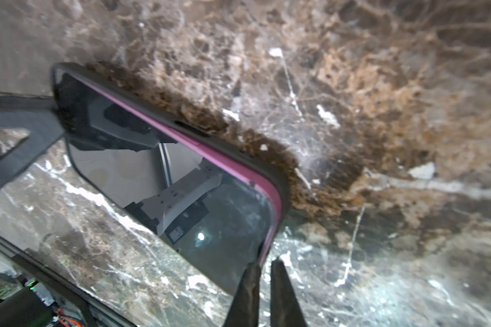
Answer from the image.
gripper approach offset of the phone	2.3 centimetres.
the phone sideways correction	2.7 centimetres left.
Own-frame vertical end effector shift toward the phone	Up.
